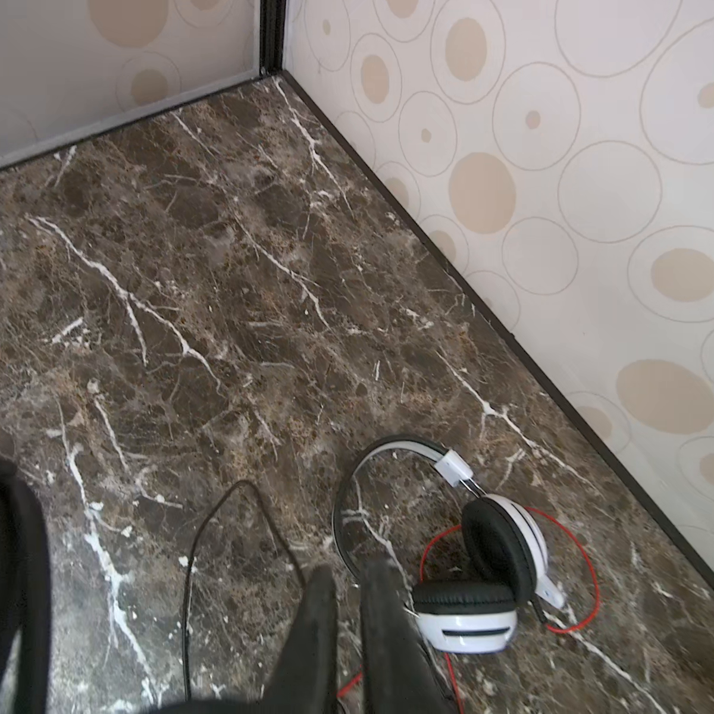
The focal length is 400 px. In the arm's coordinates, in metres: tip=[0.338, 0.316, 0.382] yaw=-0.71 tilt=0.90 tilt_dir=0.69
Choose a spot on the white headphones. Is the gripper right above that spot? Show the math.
White headphones: at (463, 611)
Going straight down, the gripper lands at: (269, 550)
Error right in the picture ≈ 0.171 m
Error up in the picture ≈ -0.047 m
Picture right, in the arm's axes = (cos(yaw), sin(yaw)) = (cos(-0.71), sin(-0.71)) = (0.758, -0.652)
Picture up, in the arm's axes = (-sin(yaw), cos(yaw)) = (0.652, 0.758)
Move = error right × picture right + error up × picture up = 0.171 × (0.758, -0.652) + (-0.047) × (0.652, 0.758) = (0.099, -0.147) m
Target = tip + move = (0.338, 0.316) + (0.099, -0.147) = (0.437, 0.169) m
Distance to move = √(0.099² + (-0.147)²) = 0.177 m
Lined up (within 0.02 m)? 0.177 ≥ 0.02, so no
